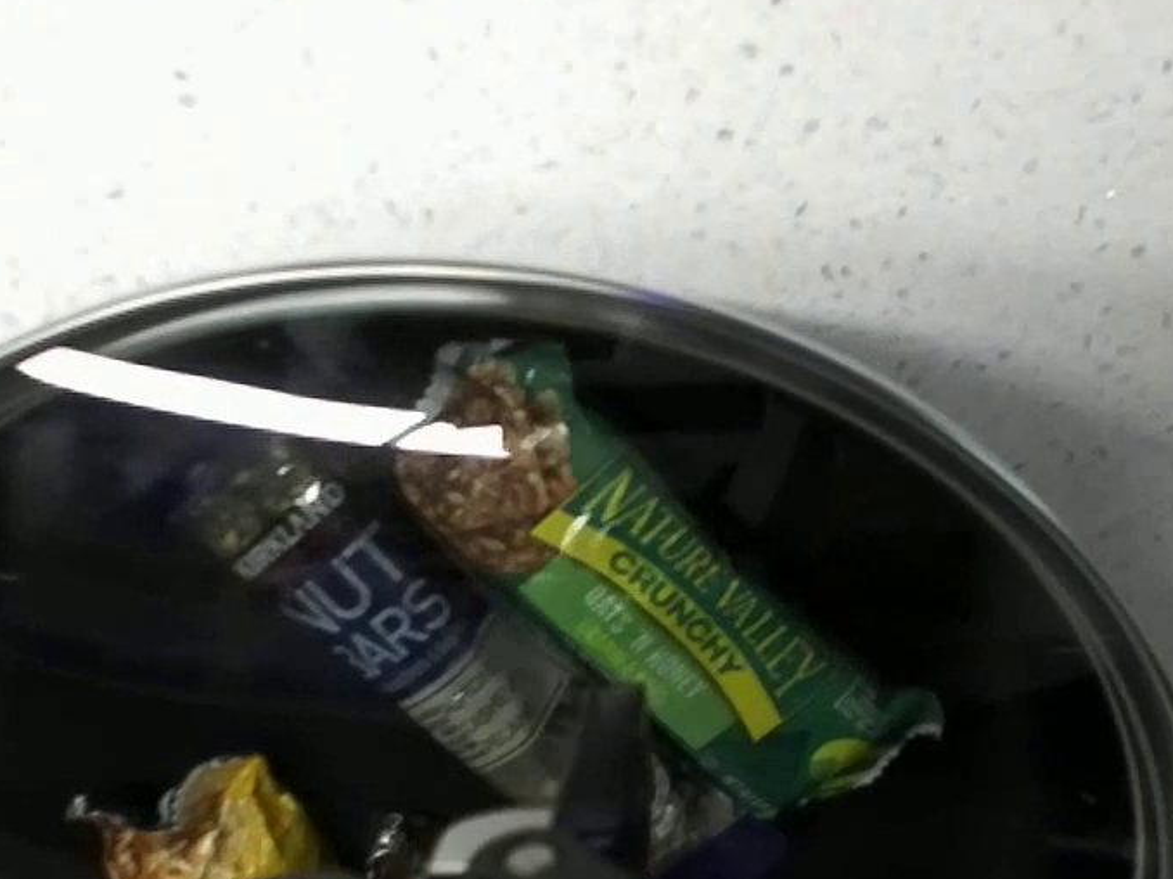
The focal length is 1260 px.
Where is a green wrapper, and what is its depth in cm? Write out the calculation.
Pixel: (557, 516)
Edges: (433, 380), (862, 781)
Apparent span = √((862 - 433)² + (781 - 380)²) = 587 px
Actual span ≈ 12.5 cm
Distance from the camera = focal length · actual span / apparent span = 1260 · 12.5 / 587 = 26.8 cm
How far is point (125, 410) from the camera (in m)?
0.241
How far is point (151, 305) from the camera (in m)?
0.200
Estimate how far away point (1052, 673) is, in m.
0.283
